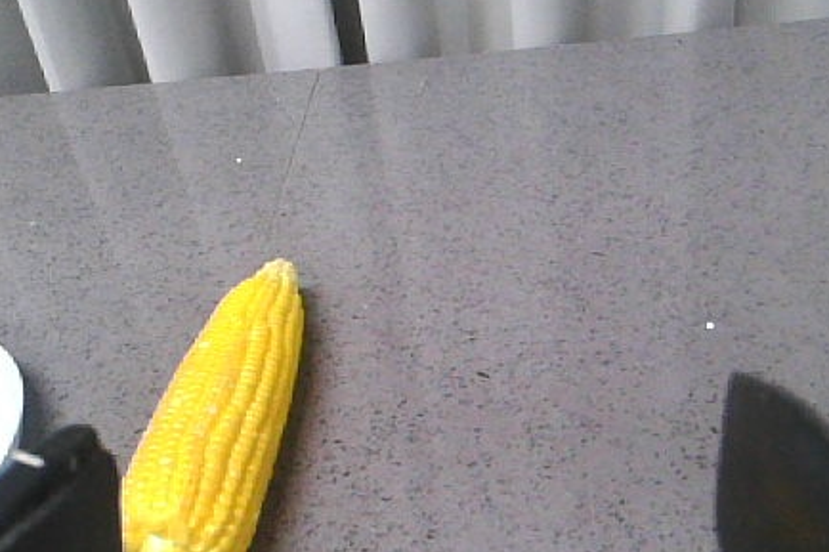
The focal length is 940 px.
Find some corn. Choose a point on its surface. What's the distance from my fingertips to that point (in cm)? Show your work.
Where the fingertips would meet: pixel (430, 486), depth ≈ 11.7 cm
Corn: pixel (193, 488), depth ≈ 32.9 cm
Forward = object depth − fingertip depth = 32.9 − 11.7 = 21.2 cm
Right of the fingertips ≈ -7.7 cm
Down from the fingertips ≈ 5.8 cm
Distance = √(forward² + right² + down²) = √(21.2² + (-7.7)² + 5.8²) = 23.3 cm
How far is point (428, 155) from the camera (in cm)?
59.7
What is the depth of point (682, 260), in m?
0.47
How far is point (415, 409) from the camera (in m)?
0.41
